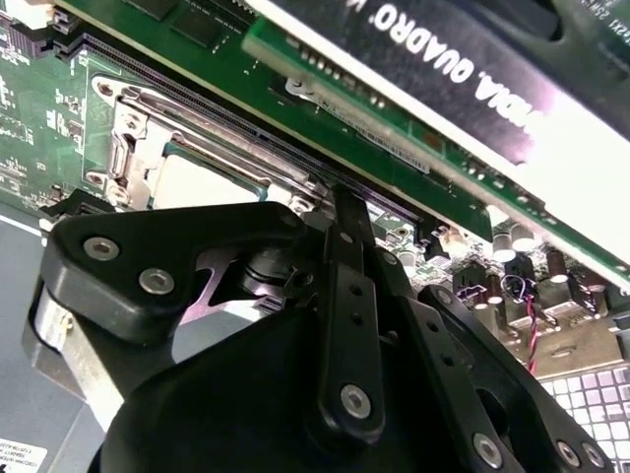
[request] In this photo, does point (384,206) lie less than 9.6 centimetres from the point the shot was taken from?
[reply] No
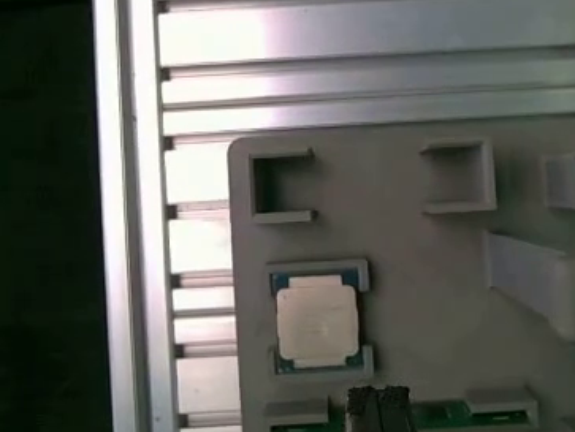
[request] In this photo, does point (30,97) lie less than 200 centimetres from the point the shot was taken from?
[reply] Yes
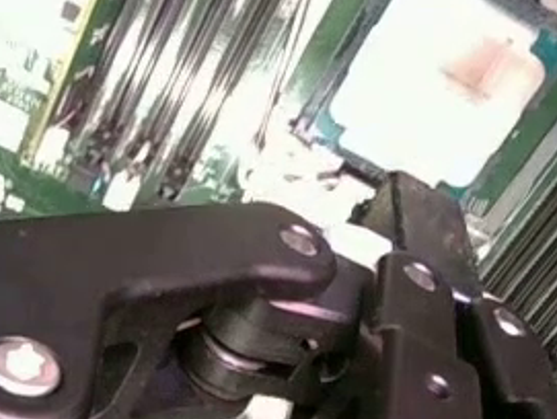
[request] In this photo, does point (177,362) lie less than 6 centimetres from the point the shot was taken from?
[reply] No
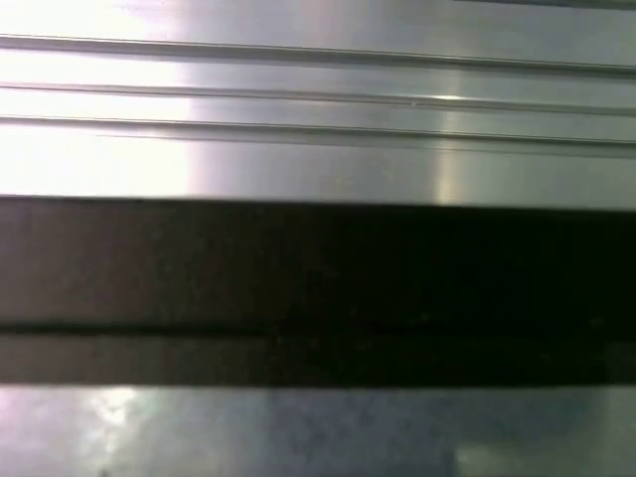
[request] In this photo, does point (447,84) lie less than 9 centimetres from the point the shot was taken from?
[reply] No
